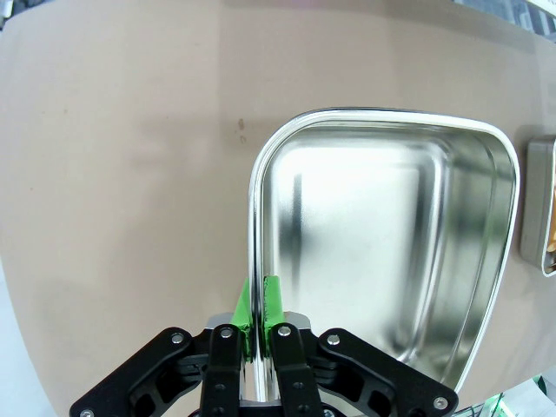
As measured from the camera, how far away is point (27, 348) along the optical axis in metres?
0.313

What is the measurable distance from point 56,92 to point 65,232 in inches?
6.12

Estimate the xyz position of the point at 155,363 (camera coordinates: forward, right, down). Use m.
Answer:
(0.091, -0.040, 0.050)

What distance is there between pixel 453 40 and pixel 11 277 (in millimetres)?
612

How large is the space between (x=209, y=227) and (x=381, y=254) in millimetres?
163

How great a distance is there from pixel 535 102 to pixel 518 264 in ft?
0.734

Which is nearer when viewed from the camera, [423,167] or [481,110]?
[423,167]

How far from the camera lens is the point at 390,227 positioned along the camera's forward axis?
0.240 meters

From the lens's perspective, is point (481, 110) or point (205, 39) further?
point (481, 110)

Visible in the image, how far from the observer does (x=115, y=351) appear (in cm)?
32.1

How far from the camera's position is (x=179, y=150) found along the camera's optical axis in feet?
0.948

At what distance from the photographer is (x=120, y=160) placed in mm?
286

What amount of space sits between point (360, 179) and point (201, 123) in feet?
0.517

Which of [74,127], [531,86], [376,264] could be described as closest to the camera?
[376,264]

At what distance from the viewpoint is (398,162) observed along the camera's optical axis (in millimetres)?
222

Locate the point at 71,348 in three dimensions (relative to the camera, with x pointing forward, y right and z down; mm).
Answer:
(317, -265, 175)

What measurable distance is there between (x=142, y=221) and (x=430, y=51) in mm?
357

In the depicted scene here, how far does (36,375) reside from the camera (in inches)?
12.64

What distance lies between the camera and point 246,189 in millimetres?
300

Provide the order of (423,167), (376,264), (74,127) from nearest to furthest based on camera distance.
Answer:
(423,167), (376,264), (74,127)

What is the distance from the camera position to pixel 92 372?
32.5cm

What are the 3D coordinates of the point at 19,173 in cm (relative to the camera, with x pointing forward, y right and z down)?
(27.6, -29.9, -4.6)
